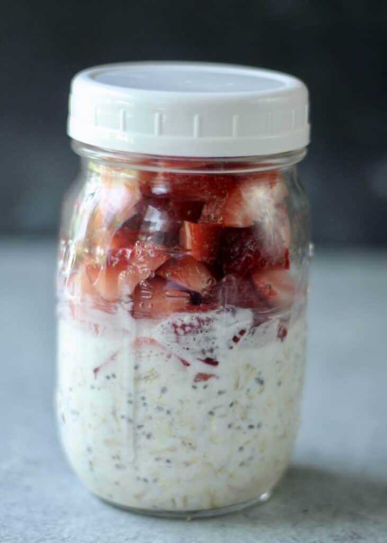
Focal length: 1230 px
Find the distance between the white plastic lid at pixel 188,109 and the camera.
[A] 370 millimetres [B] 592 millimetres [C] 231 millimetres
[A]
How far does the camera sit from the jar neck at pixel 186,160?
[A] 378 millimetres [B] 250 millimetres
[A]
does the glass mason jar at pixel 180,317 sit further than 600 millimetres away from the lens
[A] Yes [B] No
[B]
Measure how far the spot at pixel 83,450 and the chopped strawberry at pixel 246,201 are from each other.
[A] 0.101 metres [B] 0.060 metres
[A]
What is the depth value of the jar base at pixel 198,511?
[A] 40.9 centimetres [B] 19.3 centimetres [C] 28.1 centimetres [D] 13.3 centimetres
[A]
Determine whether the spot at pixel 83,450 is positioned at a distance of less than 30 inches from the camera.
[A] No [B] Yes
[B]
